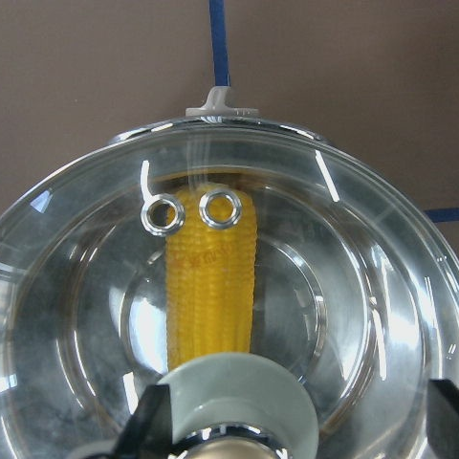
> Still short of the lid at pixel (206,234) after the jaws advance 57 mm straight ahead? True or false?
True.
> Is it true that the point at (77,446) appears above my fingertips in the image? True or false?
False.
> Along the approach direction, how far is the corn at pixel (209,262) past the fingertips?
Approx. 0.079 m.
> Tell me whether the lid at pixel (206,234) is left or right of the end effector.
Left, that's it.
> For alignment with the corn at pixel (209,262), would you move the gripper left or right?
My answer: left.
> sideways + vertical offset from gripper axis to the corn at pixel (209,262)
Move 0.041 m left and 0.034 m up.
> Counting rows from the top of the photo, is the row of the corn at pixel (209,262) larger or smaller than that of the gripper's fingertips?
The row number is smaller for the corn at pixel (209,262).
